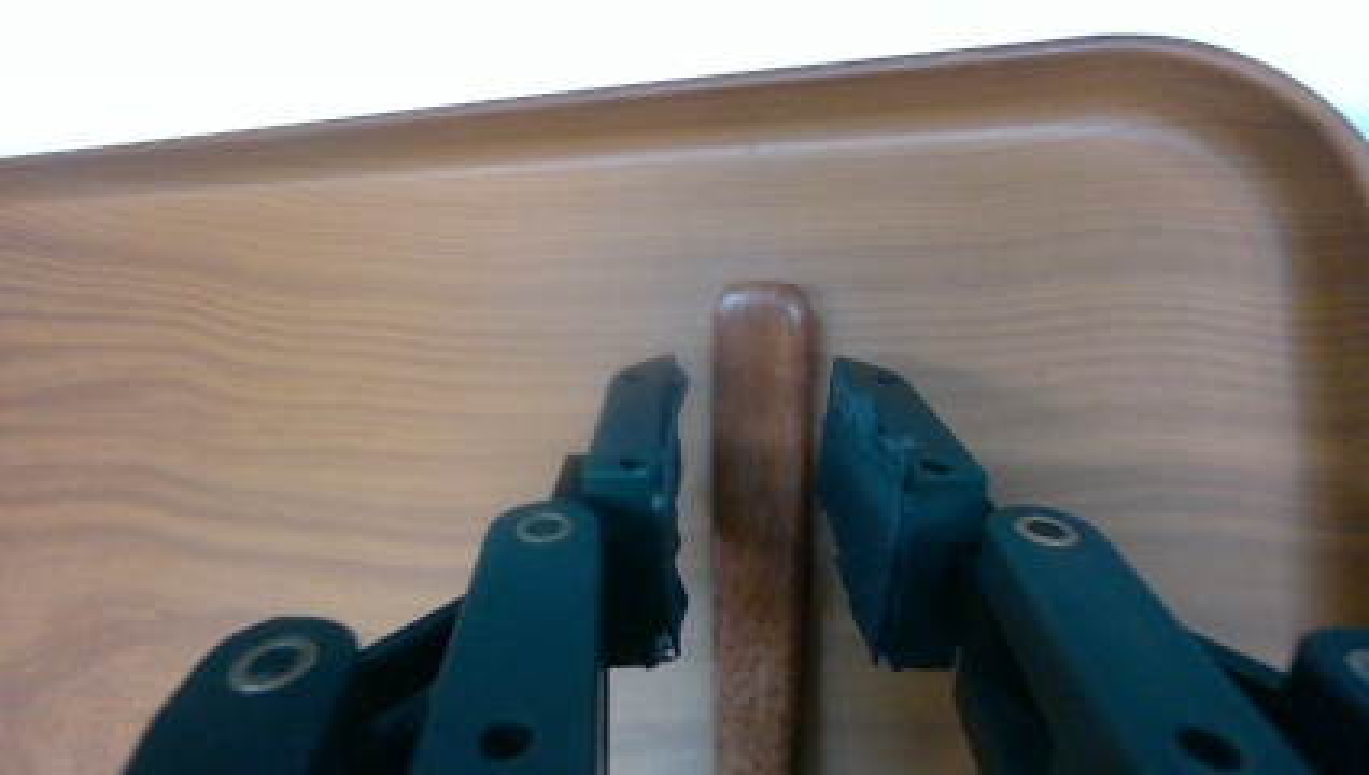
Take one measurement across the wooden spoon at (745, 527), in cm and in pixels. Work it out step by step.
Real span ≈ 1.5 cm
Opposite edges: (711, 527), (805, 527)
Span in pixels = 805 - 711 = 94 px
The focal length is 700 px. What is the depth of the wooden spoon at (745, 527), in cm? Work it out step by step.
Distance from the camera = focal length * real span / span in pixels = 700 * 1.5 / 94 = 11.2 cm
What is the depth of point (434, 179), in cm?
15.7
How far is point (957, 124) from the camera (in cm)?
11.9
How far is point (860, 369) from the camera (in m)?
0.100
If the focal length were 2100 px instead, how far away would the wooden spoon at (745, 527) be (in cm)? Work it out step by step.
Distance from the camera = focal length * real span / span in pixels = 2100 * 1.5 / 94 = 33.5 cm
